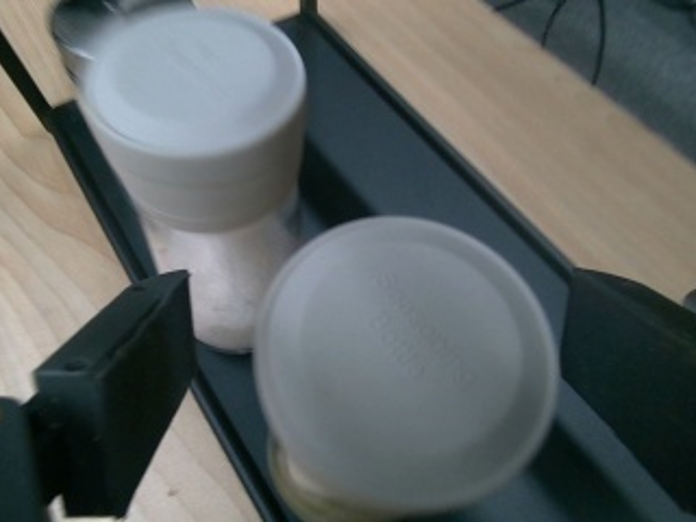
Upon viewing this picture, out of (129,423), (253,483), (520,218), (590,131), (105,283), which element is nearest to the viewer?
(129,423)

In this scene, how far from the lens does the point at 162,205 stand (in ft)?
0.401

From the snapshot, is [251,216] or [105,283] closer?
[251,216]

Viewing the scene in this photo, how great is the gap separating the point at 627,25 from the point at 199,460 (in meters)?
1.747

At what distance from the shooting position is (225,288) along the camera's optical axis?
17.4cm

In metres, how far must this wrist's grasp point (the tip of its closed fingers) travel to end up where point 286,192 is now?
0.046

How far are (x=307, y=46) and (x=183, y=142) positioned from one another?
25.6 centimetres

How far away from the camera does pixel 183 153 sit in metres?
0.106

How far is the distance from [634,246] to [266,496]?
0.243m

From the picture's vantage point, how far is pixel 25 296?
0.771ft

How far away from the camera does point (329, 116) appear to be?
299 mm

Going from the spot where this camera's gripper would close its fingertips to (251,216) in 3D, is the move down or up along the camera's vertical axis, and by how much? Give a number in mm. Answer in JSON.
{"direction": "up", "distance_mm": 22}

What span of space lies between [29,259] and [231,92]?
198 millimetres

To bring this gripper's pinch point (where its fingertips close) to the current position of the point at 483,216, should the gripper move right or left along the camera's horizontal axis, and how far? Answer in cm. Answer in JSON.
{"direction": "right", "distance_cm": 7.2}

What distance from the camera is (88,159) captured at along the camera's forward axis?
0.873 feet

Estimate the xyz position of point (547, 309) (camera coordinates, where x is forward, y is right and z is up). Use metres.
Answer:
(0.246, 0.102, -0.025)

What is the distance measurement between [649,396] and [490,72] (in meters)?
0.317

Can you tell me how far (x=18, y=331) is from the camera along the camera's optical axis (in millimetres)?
226

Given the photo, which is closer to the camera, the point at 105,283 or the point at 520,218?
the point at 105,283

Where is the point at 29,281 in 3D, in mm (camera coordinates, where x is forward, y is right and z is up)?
(240, -167, -11)

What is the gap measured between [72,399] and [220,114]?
7.2cm

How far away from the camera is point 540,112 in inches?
12.94

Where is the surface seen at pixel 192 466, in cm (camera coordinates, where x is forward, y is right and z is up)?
(20.4, -6.8, -9.0)

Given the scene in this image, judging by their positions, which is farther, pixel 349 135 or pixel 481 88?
pixel 481 88

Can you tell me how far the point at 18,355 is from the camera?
221 millimetres

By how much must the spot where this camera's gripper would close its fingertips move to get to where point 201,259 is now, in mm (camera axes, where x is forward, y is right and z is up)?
(46, -55, 9)

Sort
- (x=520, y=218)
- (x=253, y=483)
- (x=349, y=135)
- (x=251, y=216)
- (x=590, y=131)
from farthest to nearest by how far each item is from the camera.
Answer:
(x=590, y=131) → (x=349, y=135) → (x=520, y=218) → (x=253, y=483) → (x=251, y=216)
